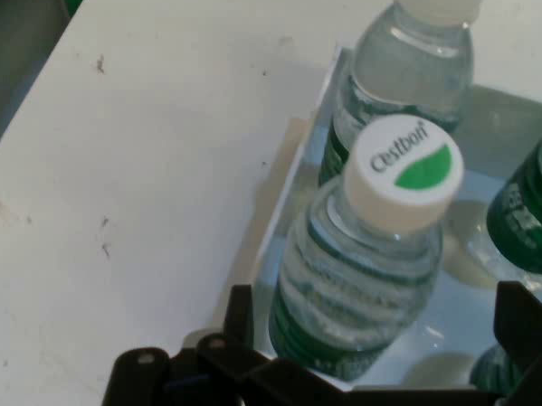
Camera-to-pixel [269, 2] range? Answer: 0.457 m
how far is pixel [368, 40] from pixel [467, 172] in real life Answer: 0.180 m
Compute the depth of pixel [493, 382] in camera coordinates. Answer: 0.251 m
